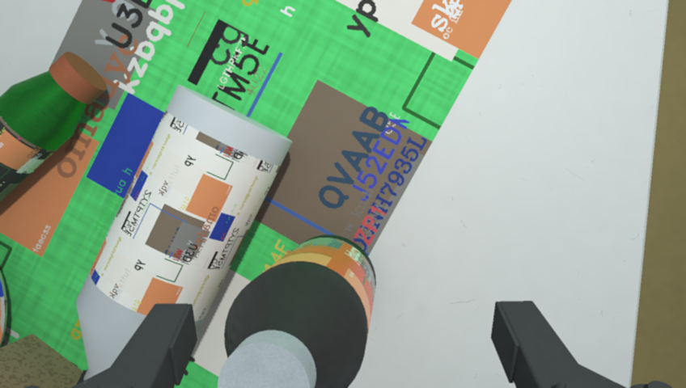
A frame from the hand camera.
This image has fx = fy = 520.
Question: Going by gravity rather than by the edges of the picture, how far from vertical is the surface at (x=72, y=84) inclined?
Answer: 61 deg

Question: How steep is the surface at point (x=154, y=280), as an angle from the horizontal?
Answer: 17 deg

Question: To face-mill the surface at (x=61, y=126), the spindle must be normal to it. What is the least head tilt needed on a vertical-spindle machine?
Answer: 71 deg

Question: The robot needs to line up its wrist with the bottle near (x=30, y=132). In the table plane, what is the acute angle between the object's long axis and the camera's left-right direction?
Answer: 40 deg

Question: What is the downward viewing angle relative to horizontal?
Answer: 84 deg

